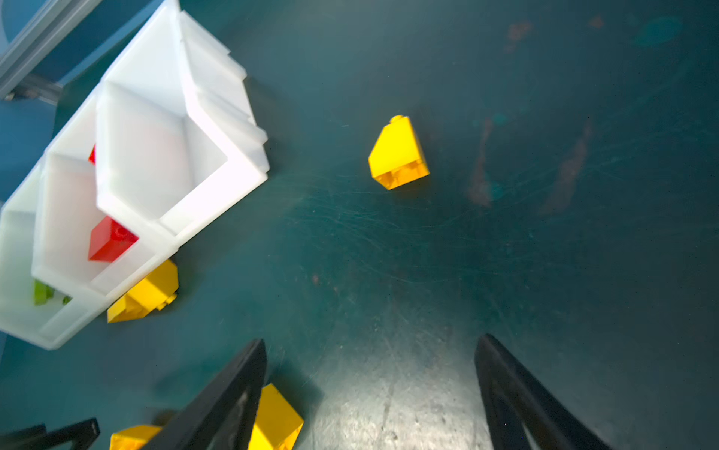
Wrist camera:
If the arm carries something sideways from the red plastic brick near [111, 238] to the yellow lego near [398, 164], which direction does it move across the picture, left or right?
=> right
If the camera had to dodge the red plastic brick near [111, 238], which way should it dodge, right or left?
=> right
